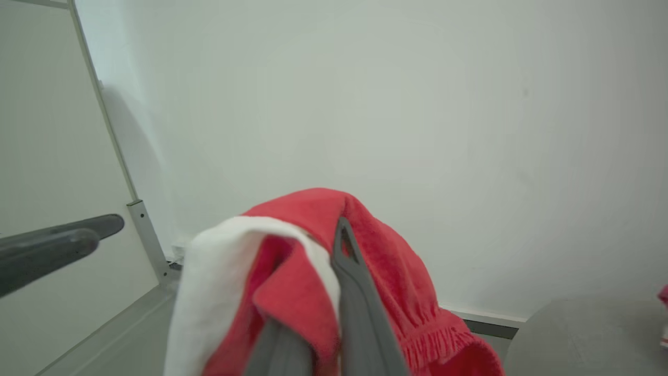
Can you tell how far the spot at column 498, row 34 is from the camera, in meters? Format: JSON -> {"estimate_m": 0.43}
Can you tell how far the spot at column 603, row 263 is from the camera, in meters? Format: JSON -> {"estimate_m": 0.51}
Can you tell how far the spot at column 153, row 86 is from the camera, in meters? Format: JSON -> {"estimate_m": 0.74}
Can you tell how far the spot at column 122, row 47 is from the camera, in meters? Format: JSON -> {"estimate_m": 0.72}
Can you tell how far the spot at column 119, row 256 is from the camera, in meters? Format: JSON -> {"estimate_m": 0.74}
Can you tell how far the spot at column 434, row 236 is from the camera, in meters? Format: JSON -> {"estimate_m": 0.62}
